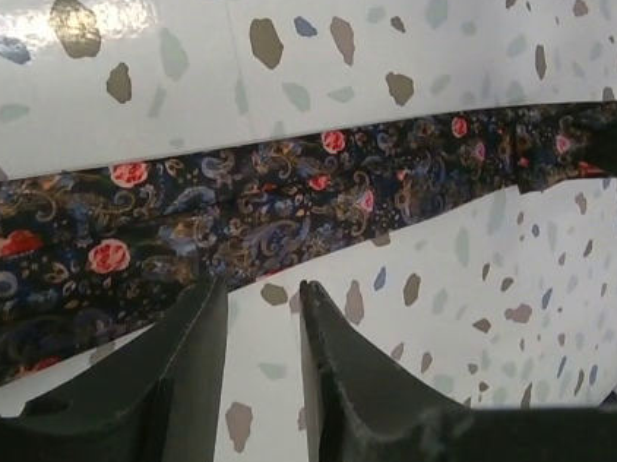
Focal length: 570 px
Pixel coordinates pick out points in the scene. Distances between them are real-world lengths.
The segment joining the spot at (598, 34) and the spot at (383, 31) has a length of 21.5 centimetres.
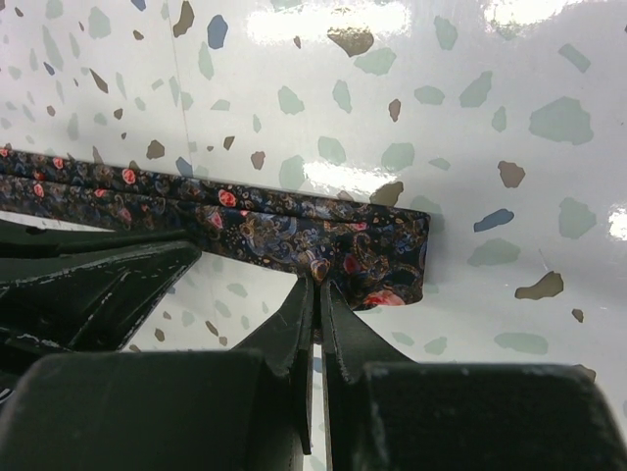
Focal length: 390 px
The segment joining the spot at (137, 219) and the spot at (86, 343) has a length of 8.2 centimetres.
